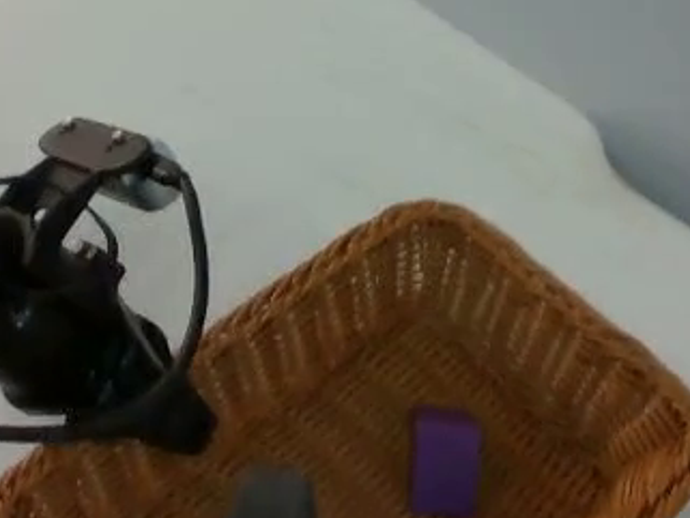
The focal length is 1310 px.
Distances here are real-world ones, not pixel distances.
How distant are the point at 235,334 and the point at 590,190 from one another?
0.268 meters

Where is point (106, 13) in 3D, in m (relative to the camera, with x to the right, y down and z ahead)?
(-0.154, -0.158, 0.833)

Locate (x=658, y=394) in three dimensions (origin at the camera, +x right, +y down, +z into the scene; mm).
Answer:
(146, 63, 627)

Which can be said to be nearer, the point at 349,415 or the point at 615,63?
the point at 349,415

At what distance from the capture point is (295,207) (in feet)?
2.464

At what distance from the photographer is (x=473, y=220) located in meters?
0.676

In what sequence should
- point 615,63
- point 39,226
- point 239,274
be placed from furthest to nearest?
point 615,63, point 239,274, point 39,226

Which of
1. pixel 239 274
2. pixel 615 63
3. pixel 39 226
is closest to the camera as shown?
pixel 39 226

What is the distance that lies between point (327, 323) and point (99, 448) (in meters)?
0.138

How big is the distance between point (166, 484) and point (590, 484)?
0.673 ft

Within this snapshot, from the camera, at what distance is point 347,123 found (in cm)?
79.6

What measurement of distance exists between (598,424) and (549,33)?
268 mm

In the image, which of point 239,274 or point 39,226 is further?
point 239,274

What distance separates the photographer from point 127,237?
2.372 feet

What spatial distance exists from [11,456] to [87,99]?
0.803ft

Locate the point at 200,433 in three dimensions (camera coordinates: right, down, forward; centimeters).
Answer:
(-6.3, 7.6, 57.4)

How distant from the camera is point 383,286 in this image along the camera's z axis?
68.3 cm

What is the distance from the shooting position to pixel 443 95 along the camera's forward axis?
0.821 metres

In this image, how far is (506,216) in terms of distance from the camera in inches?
30.10

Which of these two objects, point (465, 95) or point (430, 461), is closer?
point (430, 461)

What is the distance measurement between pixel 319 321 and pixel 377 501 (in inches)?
3.62

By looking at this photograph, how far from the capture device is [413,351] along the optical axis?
2.254 ft

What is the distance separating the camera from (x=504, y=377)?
682 mm
